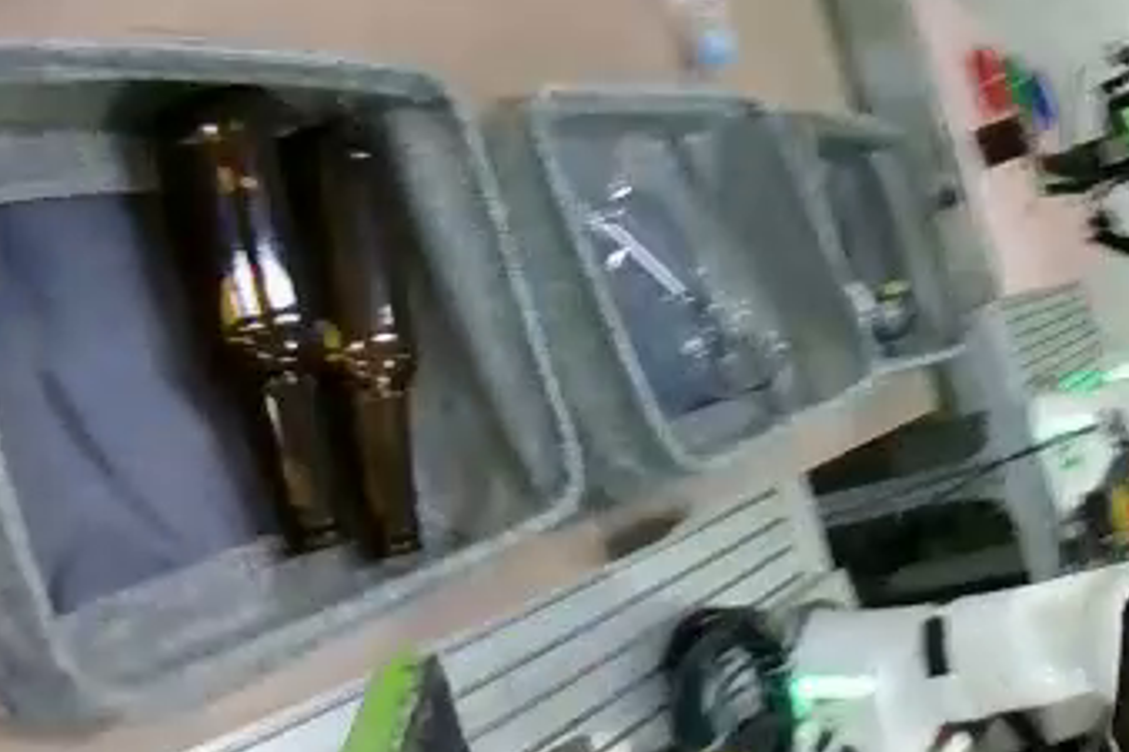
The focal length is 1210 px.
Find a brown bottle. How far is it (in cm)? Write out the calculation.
Location: (349, 198)
Edge pixels: (332, 126), (420, 541)
Span in the image = √((420 - 332)² + (541 - 126)²) = 424 px
Physical span ≈ 18.9 cm
Distance = focal length × physical span / span in the image = 1210 × 18.9 / 424 = 53.9 cm
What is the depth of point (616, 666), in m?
0.897
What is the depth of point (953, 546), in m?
2.315
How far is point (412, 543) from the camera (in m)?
0.518
